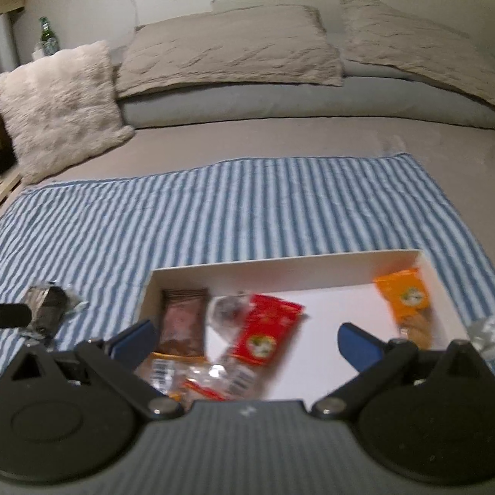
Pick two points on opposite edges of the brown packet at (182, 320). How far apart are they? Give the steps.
Real span ≈ 4.8 cm
Endpoints: (161, 319), (205, 323)
Span in the image = √((205 − 161)² + (323 − 319)²) = 44 px
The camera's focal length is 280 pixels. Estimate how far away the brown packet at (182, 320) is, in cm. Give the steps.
Depth = focal length × real span ÷ span in the image = 280 × 4.8 ÷ 44 = 30.5 cm
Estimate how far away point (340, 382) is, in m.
0.25
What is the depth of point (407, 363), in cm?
7.2
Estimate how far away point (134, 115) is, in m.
0.74
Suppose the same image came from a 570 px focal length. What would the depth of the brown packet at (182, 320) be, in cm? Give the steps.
Depth = focal length × real span ÷ span in the image = 570 × 4.8 ÷ 44 = 62.2 cm
